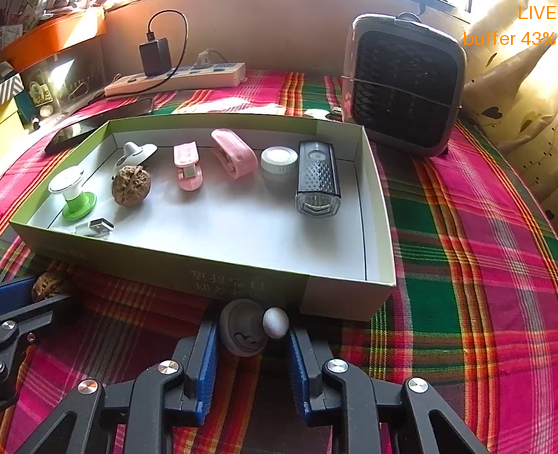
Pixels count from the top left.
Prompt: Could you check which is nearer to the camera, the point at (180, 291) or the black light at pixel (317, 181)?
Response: point at (180, 291)

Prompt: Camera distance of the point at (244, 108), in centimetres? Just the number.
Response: 30.5

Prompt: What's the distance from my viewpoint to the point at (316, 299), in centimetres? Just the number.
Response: 11.5

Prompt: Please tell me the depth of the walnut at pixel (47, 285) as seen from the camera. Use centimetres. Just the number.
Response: 10.5

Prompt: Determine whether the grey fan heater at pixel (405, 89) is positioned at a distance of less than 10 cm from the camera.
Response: no

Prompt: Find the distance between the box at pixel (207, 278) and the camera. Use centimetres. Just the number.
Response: 11.4

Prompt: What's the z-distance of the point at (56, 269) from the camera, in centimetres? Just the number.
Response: 13.8

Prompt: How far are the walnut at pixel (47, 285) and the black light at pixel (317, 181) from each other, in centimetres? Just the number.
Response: 17.1

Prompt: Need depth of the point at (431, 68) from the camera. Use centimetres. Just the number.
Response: 18.1

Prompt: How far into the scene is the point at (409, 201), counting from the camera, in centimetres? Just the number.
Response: 19.9

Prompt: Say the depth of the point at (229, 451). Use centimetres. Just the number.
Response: 8.3

